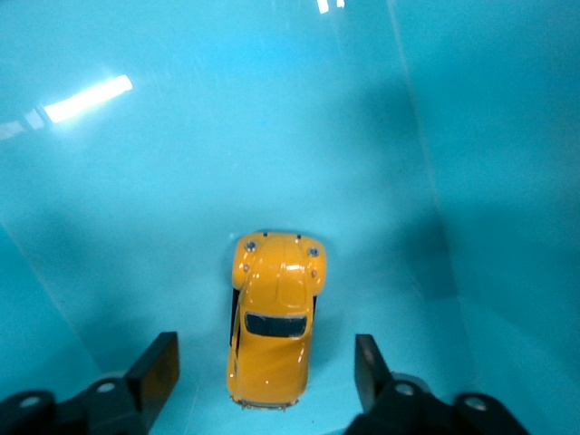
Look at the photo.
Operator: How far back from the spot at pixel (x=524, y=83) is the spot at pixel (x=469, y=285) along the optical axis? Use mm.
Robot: 85
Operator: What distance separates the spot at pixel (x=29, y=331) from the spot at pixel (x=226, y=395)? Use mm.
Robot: 121
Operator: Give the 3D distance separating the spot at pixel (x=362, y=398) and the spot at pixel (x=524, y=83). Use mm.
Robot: 126
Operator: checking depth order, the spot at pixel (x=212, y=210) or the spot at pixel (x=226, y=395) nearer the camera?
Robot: spot at pixel (x=212, y=210)
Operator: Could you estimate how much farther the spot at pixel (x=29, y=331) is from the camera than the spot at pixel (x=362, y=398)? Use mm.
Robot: 39
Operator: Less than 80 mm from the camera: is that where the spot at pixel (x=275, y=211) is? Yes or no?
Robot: No
